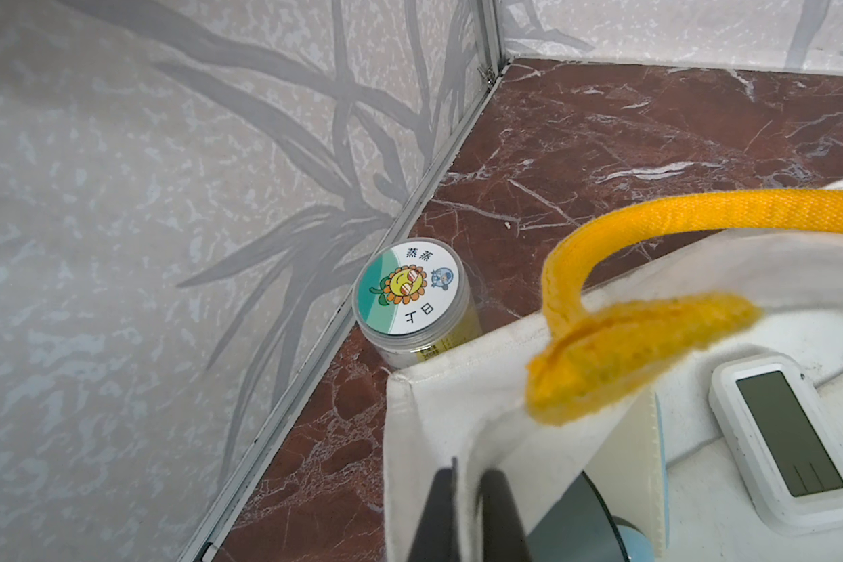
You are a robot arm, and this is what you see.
If someone at the camera is told to take the rightmost of the two, which do they pick, the sunflower-lidded jar or the white digital clock?
Options: the sunflower-lidded jar | the white digital clock
the white digital clock
If the image were flipped so that left becomes right, which side of the sunflower-lidded jar would the white digital clock be on, left or right?
Options: right | left
left
